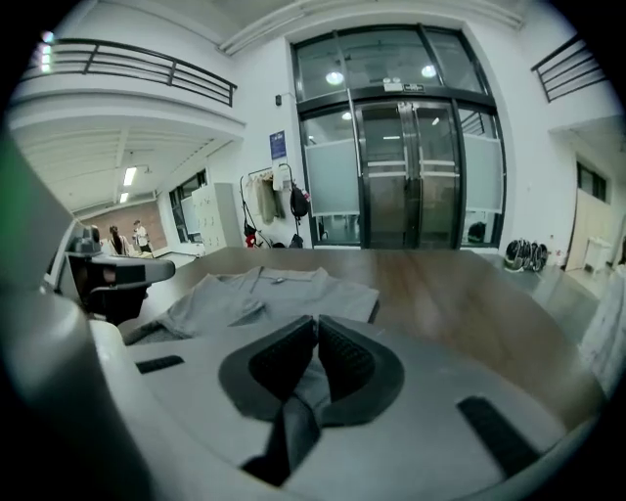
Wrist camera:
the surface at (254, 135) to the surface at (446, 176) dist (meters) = 3.17
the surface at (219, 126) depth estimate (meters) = 1.70
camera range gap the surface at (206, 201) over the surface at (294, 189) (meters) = 0.52
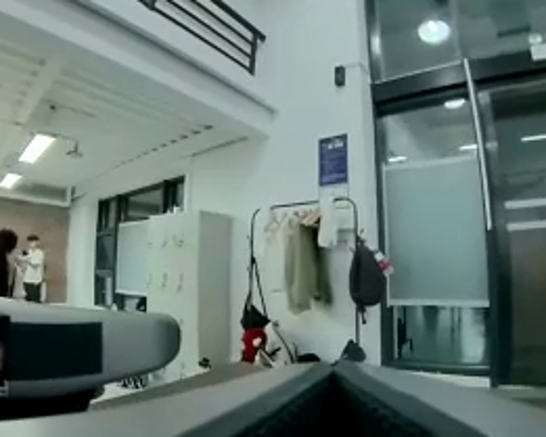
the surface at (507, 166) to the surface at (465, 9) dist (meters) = 1.62
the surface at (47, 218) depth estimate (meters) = 6.13
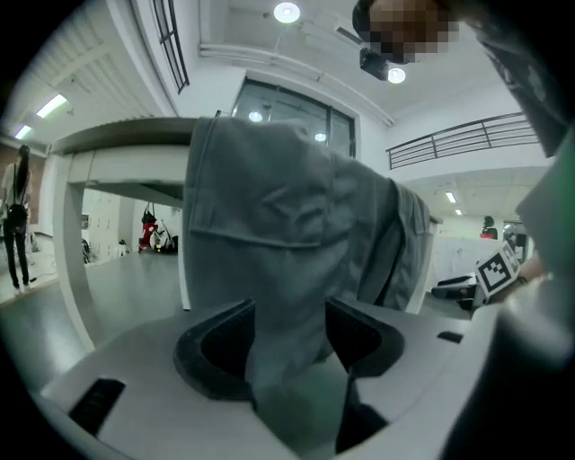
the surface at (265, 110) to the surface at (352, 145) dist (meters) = 2.63
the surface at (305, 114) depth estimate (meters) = 2.93
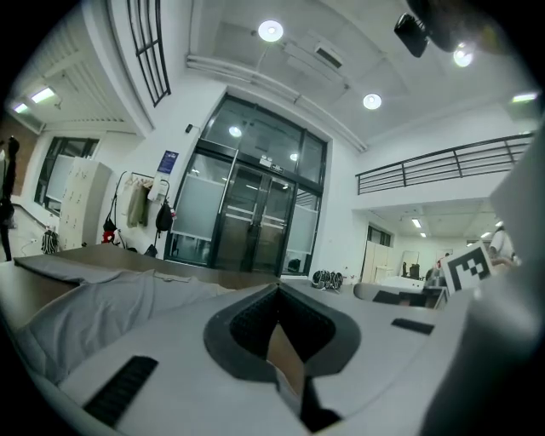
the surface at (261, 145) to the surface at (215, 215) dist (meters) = 2.01
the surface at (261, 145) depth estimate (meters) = 2.93
